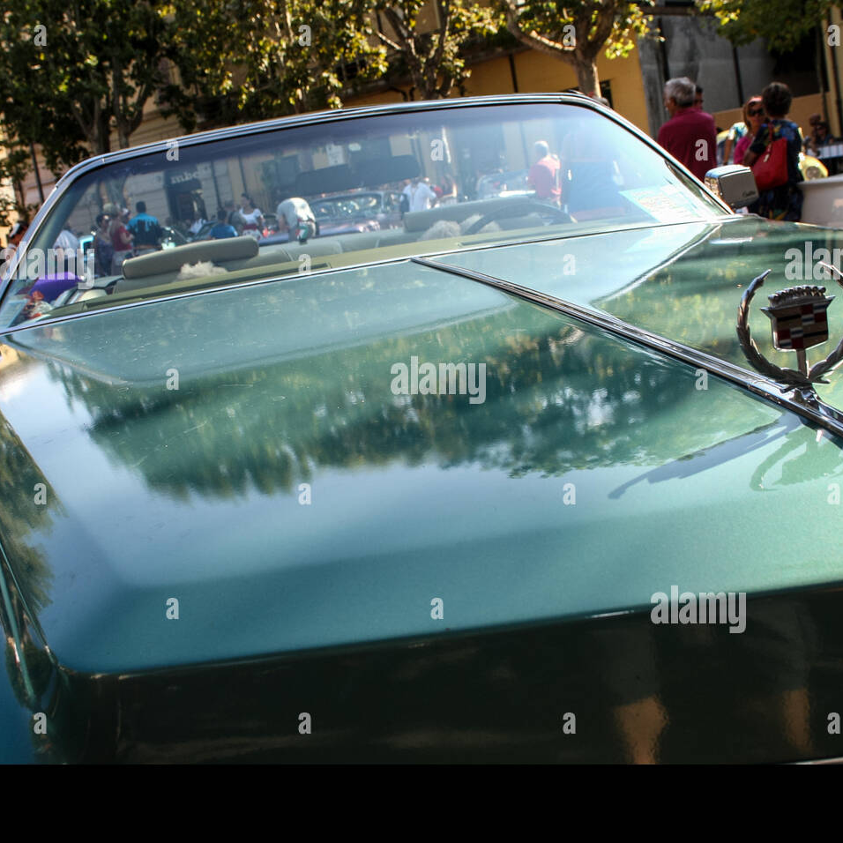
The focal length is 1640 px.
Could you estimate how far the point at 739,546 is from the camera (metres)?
1.90 m
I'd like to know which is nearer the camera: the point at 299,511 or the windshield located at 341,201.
the point at 299,511
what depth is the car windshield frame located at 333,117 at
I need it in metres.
3.42 m
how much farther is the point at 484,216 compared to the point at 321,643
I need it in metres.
1.55 m
